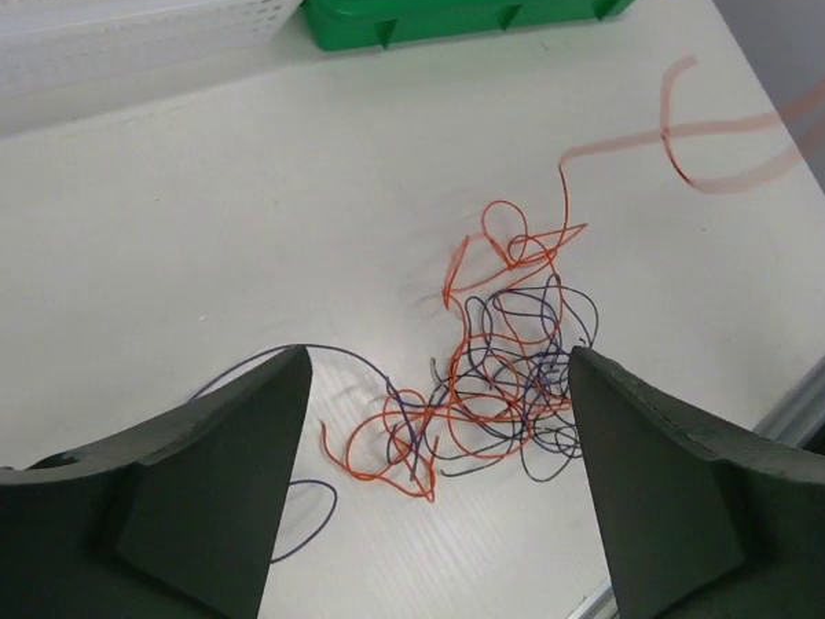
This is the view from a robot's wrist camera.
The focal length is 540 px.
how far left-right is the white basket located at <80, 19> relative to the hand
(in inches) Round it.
Just about 6 in to the left.
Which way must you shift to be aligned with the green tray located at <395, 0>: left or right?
Left, no doubt.
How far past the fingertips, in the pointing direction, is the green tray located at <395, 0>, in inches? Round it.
Looks like 13 in.
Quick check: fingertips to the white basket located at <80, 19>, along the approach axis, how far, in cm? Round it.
That'd be 18 cm.
